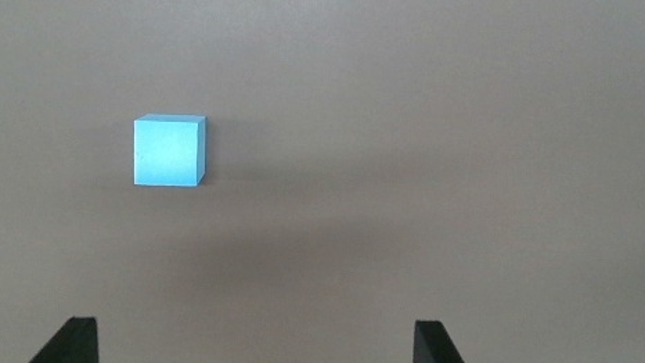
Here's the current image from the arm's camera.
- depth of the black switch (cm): no black switch in view
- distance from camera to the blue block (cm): 49.6
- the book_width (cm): not found
